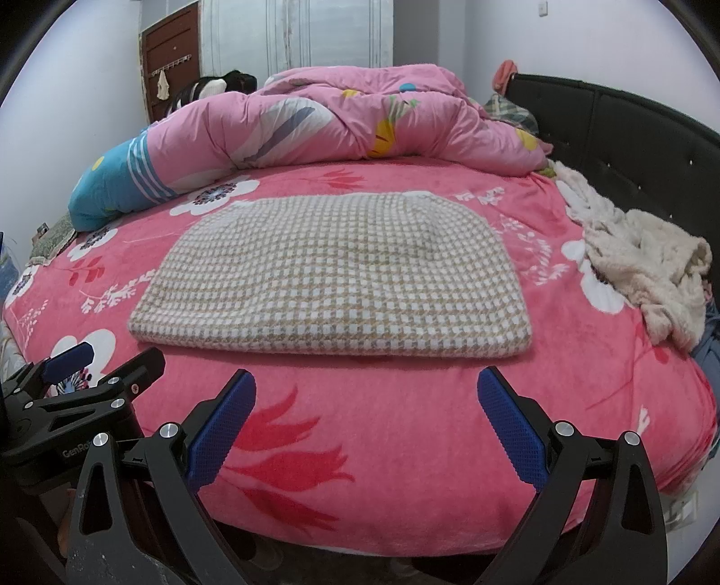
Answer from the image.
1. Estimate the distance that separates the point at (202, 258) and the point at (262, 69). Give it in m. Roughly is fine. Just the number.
2.39
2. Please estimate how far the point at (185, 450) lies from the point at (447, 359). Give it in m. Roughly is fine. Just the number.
0.25
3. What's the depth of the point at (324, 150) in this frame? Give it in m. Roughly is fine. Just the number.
0.70
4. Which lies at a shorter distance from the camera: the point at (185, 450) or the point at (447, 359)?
point at (185, 450)
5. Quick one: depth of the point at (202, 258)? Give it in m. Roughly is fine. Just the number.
0.34
